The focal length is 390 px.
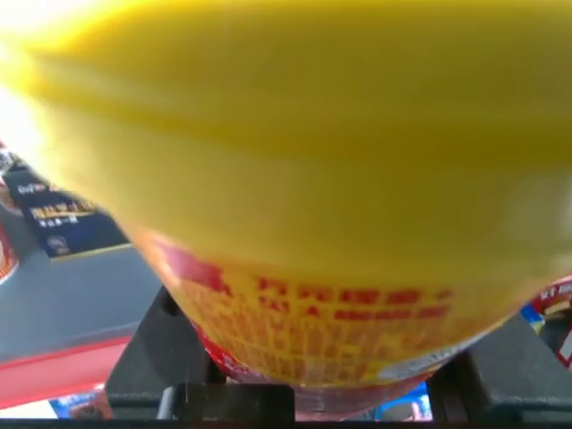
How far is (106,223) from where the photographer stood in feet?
1.275

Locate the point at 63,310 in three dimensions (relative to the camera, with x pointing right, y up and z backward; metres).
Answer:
(-0.200, -0.086, -0.351)

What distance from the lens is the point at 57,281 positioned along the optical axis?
14.97 inches

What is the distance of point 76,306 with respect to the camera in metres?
0.354

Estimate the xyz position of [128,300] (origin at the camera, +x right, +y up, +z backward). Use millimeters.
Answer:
(-143, -78, -355)

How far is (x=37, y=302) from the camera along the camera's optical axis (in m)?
0.361

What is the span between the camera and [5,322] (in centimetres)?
34.5

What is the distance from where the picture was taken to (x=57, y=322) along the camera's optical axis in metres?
0.340

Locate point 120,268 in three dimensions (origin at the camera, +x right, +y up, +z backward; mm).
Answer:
(-163, -53, -388)

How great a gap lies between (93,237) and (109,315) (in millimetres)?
92

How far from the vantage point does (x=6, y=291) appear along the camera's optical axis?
0.375m

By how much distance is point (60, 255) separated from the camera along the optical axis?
39.9 centimetres

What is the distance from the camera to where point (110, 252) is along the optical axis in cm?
40.9
